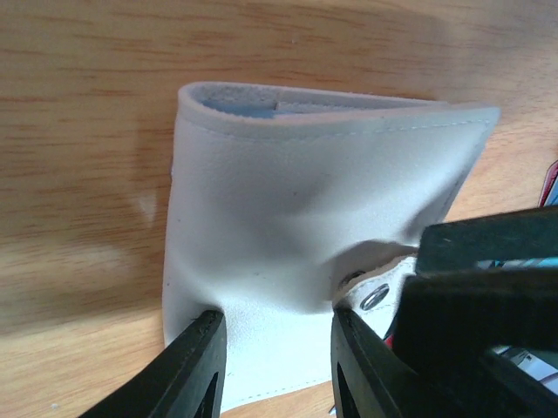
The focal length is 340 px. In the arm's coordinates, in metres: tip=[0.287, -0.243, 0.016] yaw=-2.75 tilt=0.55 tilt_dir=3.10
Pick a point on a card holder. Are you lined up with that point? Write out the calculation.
Card holder: pixel (296, 200)
Where the gripper would land: (276, 323)
Error right in the image ≈ 0.005 m
Error up in the image ≈ 0.043 m
Image right, in the arm's axes = (cos(yaw), sin(yaw)) = (cos(-2.75), sin(-2.75)) = (-0.924, -0.382)
Image up, in the arm's axes = (-sin(yaw), cos(yaw)) = (0.382, -0.924)
Move = error right · image right + error up · image up = 0.005 · (-0.924, -0.382) + 0.043 · (0.382, -0.924) = (0.012, -0.042) m
Target = tip + move = (0.287, -0.243) + (0.012, -0.042) = (0.299, -0.285) m
Distance to move = √(0.012² + (-0.042)²) = 0.044 m
Lined up (within 0.02 m)? 0.044 ≥ 0.02, so no
